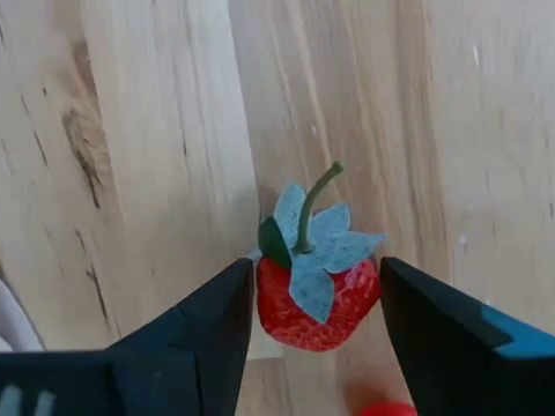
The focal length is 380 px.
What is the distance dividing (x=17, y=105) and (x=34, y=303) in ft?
0.211

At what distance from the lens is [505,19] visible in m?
0.099

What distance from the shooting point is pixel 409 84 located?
0.104m

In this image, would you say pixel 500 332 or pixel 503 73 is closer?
pixel 500 332

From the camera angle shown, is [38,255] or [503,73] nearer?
[503,73]

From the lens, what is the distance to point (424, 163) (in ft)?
0.348

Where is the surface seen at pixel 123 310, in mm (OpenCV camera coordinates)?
(-50, 33, 122)

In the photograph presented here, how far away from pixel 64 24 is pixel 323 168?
88 mm

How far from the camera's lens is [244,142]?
0.111 meters

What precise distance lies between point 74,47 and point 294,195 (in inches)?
3.13

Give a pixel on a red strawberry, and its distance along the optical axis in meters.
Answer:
[313,306], 0.093 meters

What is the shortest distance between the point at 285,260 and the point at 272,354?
39 millimetres

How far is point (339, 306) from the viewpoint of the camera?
0.309 ft

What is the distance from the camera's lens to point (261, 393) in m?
0.121

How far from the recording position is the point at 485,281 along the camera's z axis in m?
0.109

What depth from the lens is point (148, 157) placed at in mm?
115

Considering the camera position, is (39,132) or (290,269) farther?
(39,132)

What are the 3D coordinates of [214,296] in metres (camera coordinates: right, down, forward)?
(-0.013, 0.019, 0.079)
